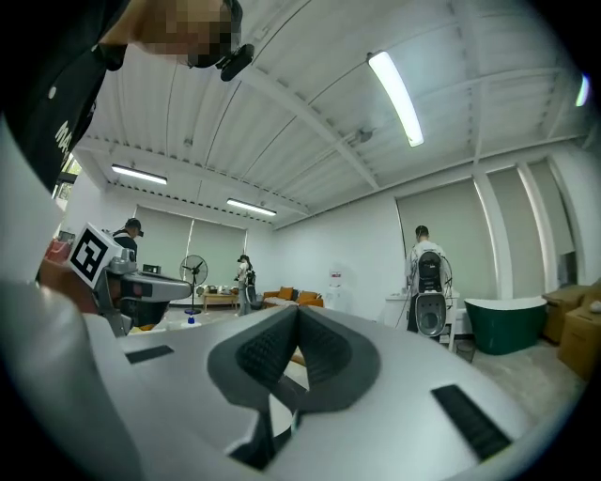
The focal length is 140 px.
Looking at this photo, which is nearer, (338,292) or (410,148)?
(410,148)

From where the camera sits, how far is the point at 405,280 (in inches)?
80.45

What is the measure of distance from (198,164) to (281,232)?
3.193 metres

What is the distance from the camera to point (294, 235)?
427.5 cm

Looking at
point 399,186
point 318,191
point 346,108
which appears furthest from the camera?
point 318,191

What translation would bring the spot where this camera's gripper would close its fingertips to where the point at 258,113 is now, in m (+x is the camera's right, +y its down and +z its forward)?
(-0.490, -1.500, 1.186)

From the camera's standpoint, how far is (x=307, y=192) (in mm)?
3043

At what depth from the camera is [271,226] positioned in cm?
506.5

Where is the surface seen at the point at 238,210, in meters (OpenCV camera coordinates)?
(-1.895, -0.797, 3.979)

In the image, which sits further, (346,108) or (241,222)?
(241,222)

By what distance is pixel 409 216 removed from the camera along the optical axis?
2.192m

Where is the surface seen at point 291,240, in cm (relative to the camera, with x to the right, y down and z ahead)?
(-30.4, 10.6, 432.8)

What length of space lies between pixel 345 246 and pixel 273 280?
2810mm

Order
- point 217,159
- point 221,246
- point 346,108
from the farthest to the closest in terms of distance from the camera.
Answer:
point 221,246, point 217,159, point 346,108

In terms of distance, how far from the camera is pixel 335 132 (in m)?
1.495

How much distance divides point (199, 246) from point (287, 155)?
3.461 metres

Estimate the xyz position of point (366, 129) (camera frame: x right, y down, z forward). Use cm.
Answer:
(66.7, -110.9, 116.1)

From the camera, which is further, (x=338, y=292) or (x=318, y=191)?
(x=318, y=191)

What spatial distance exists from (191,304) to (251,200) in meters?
3.185

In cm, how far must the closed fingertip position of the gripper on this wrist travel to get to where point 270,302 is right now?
394.1

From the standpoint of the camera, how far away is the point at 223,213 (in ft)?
13.269

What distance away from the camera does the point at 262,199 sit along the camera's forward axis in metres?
2.901

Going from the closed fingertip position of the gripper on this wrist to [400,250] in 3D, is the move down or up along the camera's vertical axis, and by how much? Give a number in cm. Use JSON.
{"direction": "down", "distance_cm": 17.4}

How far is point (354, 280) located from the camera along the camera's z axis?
2.693 metres

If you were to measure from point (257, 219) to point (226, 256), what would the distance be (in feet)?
5.261

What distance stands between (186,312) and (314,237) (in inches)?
145.46

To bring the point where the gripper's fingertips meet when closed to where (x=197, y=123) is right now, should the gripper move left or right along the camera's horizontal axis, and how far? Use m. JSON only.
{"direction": "left", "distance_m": 1.310}
